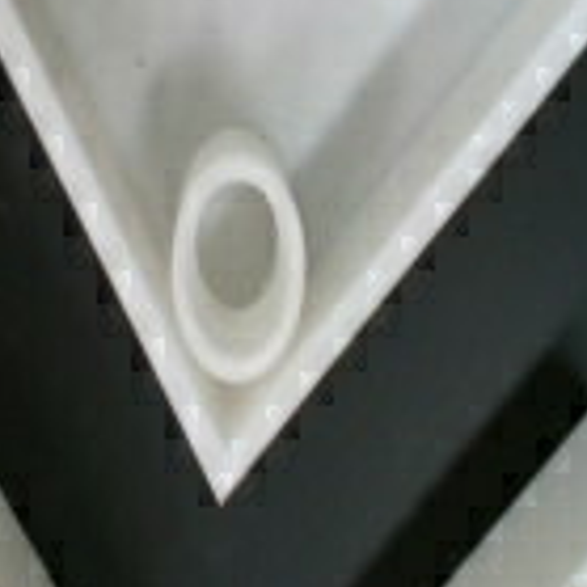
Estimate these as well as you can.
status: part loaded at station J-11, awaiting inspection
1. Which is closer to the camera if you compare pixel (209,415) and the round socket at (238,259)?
Pixel (209,415)
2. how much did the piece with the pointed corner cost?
can't tell from the photo
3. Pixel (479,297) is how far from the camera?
19.2 centimeters
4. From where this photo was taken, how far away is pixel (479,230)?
18.8 centimeters
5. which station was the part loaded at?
the part was loaded at station J-11.
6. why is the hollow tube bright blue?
it isn't blue, the hollow tube is white.
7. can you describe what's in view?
a white piece with raised edges comes to a sharp point near the bottom, and a short white hollow tube sits just inside that corner. the area around it is dark grey or black, with bits of lighter surface showing in the lower corners.
